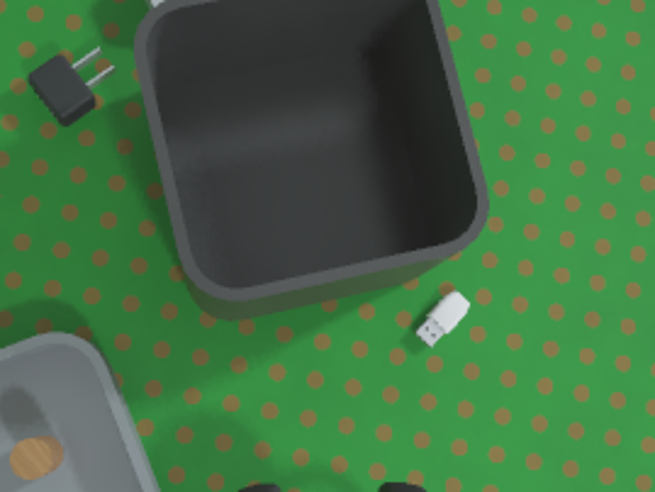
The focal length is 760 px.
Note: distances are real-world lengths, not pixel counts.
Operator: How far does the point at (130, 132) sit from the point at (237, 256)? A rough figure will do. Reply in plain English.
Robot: I'd say 9 cm.
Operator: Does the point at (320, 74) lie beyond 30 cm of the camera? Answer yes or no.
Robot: yes
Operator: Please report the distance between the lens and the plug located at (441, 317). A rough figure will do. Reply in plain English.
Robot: The depth is 42 cm.
